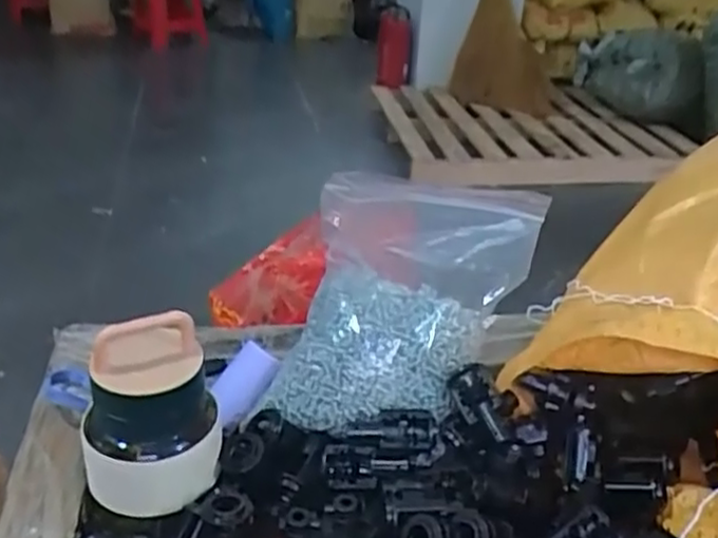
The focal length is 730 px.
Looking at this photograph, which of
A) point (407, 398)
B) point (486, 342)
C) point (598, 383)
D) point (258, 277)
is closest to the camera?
point (407, 398)

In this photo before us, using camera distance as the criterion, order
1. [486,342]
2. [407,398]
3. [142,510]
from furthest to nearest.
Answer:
[486,342] > [407,398] > [142,510]

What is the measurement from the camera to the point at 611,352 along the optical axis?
0.436 m

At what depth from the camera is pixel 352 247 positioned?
1.665ft

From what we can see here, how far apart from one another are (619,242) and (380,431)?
8.20 inches

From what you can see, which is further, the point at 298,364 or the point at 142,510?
the point at 298,364

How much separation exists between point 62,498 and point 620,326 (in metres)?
0.336

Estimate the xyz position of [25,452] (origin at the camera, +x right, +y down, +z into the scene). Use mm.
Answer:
(-212, 117, 471)

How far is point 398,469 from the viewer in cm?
44.2

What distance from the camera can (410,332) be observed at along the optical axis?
0.465 meters

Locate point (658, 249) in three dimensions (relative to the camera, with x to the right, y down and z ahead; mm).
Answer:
(194, -13, 474)

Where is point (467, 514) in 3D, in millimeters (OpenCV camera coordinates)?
(59, 133, 398)

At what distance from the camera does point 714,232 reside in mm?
444

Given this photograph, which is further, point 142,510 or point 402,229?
point 402,229

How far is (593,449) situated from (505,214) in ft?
0.563

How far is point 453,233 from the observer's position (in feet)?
1.708

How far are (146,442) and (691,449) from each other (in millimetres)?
342

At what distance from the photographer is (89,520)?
0.422 m

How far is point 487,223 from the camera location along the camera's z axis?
0.522 meters

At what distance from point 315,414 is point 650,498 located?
212 mm

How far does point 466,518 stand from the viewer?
0.395m

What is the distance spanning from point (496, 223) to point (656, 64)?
2370 millimetres
